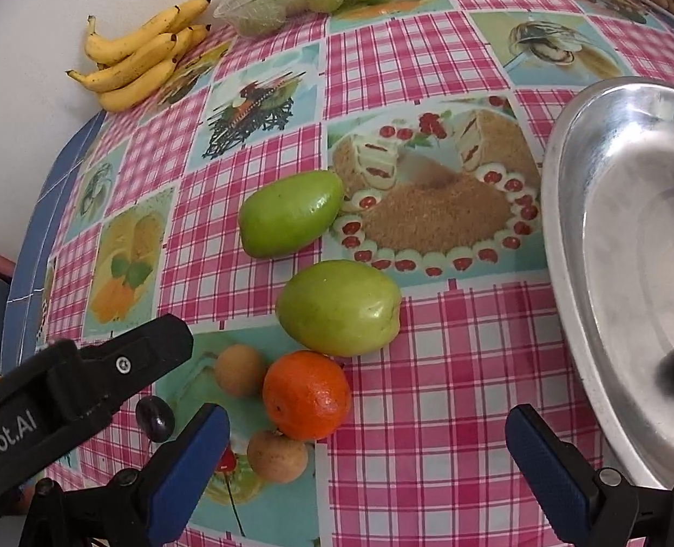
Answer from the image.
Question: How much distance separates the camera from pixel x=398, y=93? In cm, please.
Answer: 19.2

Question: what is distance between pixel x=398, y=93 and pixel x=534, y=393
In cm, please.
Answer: 19.0

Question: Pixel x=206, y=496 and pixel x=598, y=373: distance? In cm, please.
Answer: 19.5

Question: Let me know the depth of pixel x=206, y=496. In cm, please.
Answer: 14.4

